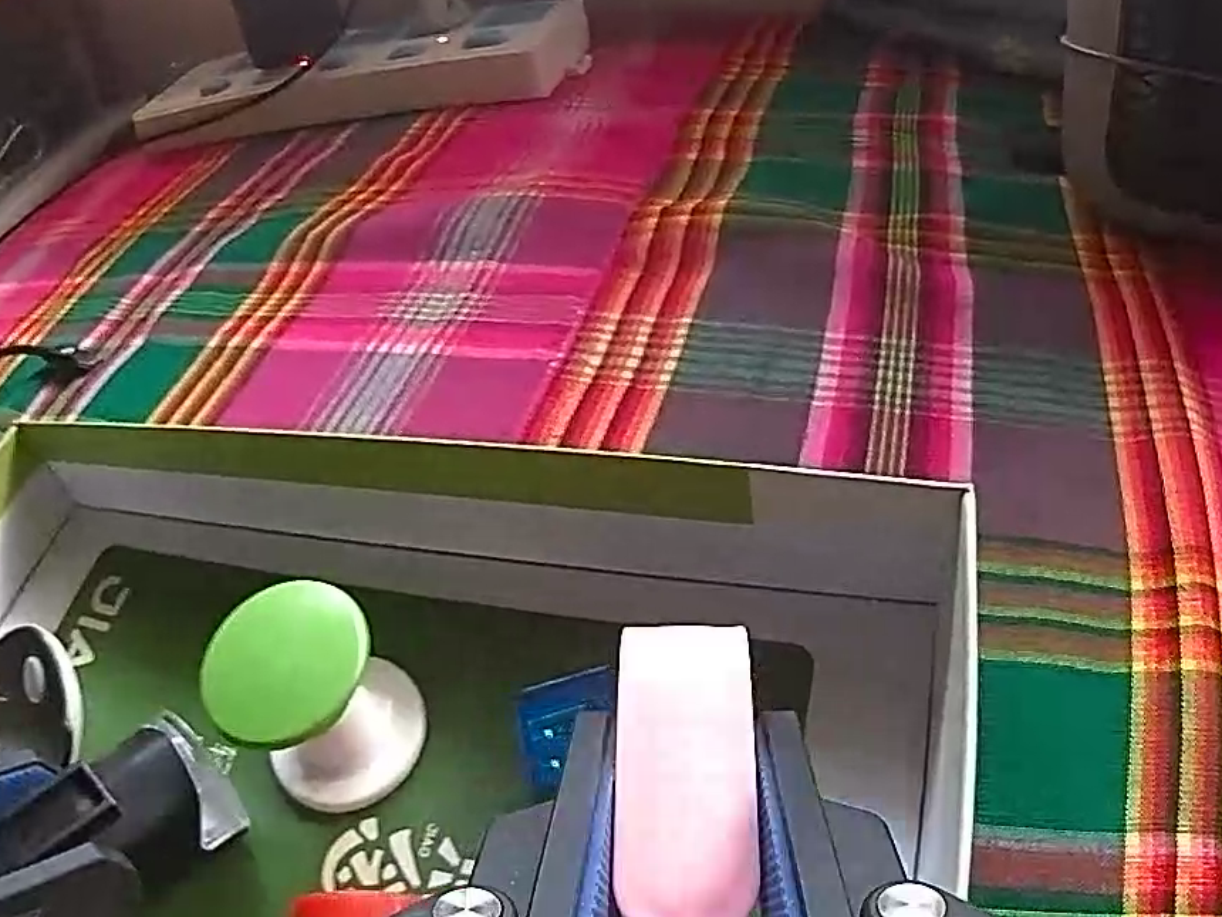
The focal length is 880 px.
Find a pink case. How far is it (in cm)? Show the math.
Pixel: (684, 846)
Edges: (615, 790), (756, 790)
Size in the image = 756 − 615 = 141 px
True size ≈ 1.7 cm
Depth = focal length × true size ÷ size in the image = 880 × 1.7 ÷ 141 = 10.6 cm
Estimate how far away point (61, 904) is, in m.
0.11
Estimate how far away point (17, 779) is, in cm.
12.1
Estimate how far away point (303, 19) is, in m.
0.37
